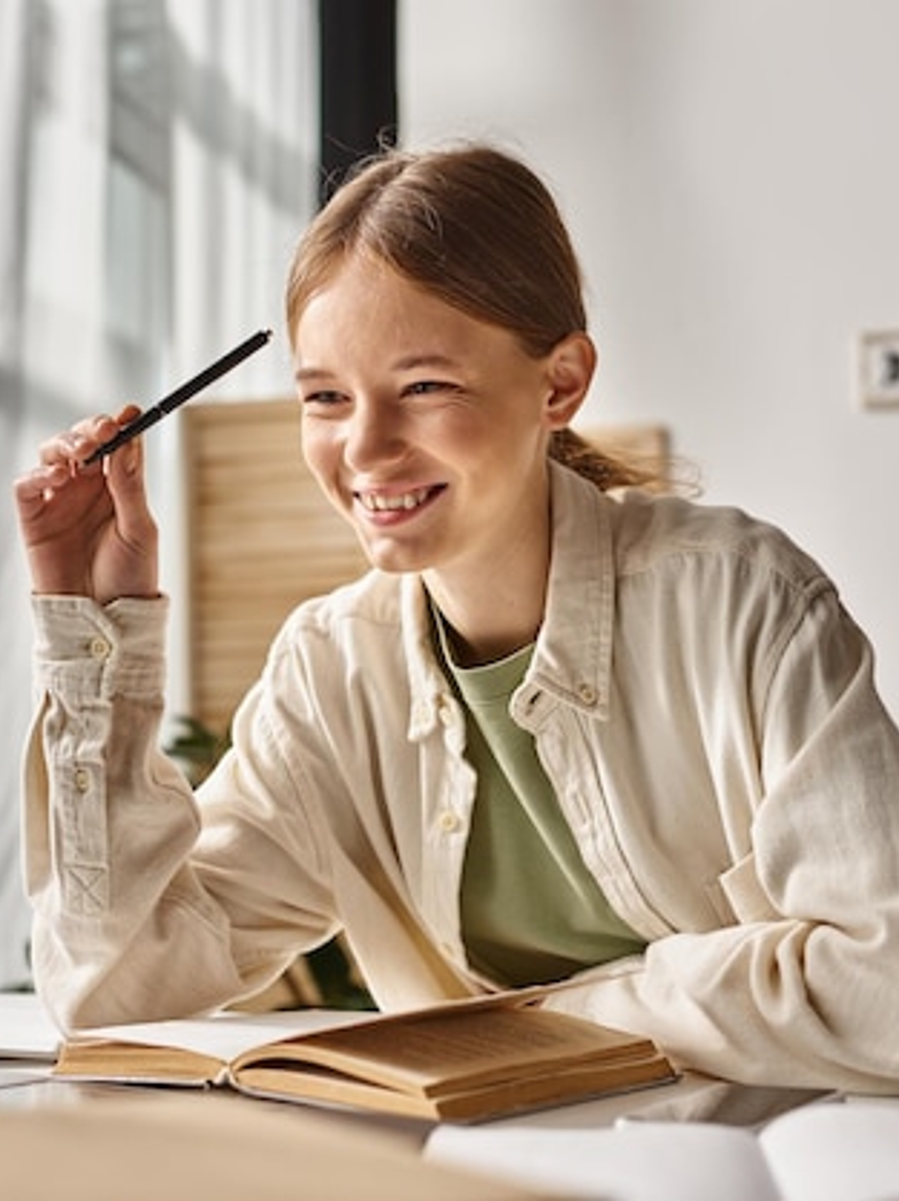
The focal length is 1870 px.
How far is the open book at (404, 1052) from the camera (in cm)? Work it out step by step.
Endpoints: (70, 1079), (633, 1036)
Physical size ≈ 28.6 cm
Size in pixels = √((633 − 70)² + (1079 − 1036)²) = 565 px
Depth = focal length × physical size ÷ size in pixels = 1870 × 28.6 ÷ 565 = 94.7 cm
